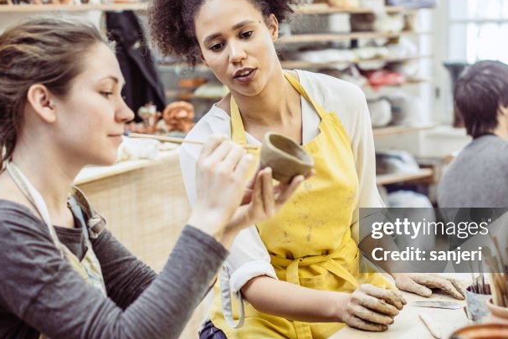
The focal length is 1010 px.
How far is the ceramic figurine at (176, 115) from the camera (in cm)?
455.9
